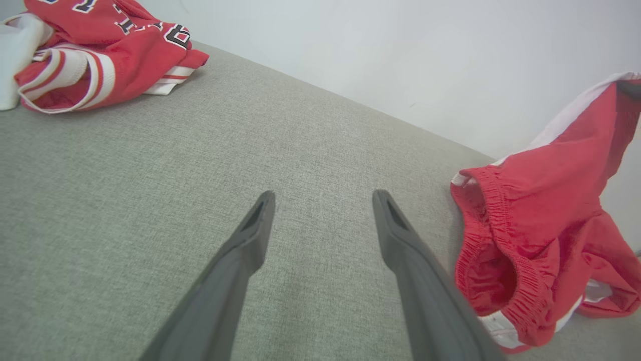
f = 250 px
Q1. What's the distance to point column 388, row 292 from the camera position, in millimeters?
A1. The camera is 184 mm from point column 388, row 292.

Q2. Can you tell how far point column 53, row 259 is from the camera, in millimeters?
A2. Estimated at 130 mm.

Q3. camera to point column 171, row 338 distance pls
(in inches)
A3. 2.1 in.

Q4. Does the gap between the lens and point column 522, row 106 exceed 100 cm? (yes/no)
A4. no

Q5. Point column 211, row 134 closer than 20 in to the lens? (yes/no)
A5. yes

